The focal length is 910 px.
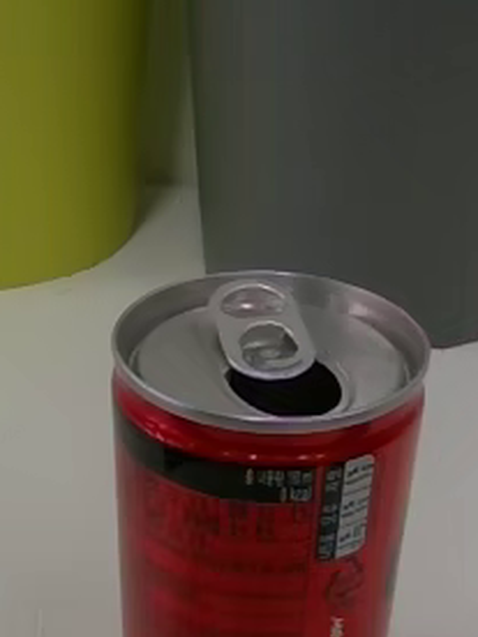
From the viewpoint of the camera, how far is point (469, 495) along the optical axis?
0.928 feet

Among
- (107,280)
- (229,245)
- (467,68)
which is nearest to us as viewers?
(467,68)

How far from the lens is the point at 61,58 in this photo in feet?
1.22

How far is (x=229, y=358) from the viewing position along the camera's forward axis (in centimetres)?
14.7

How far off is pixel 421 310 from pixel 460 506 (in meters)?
0.10

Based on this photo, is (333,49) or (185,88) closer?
(333,49)

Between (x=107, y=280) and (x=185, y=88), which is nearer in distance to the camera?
(x=107, y=280)

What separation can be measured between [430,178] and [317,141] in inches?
1.71

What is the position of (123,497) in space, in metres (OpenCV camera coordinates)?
(-0.019, 0.030, 0.150)

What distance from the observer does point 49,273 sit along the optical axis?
416 millimetres

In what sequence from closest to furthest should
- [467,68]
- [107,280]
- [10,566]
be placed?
[10,566]
[467,68]
[107,280]

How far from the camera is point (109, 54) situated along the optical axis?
391 millimetres

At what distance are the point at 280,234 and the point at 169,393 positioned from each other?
0.745ft

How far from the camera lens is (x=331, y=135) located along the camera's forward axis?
1.083 ft

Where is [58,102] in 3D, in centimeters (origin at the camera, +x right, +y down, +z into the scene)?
(-7.4, -8.9, 38.0)

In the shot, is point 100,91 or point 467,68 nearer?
point 467,68

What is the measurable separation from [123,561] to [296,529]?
0.126 ft

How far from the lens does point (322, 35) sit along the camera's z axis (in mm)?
313

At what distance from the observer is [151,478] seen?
5.47 inches

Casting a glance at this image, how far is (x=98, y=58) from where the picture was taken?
1.263 feet

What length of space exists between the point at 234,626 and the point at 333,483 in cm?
3.1

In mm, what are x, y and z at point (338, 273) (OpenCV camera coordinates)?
(39, -17, 357)

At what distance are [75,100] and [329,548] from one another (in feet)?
0.95
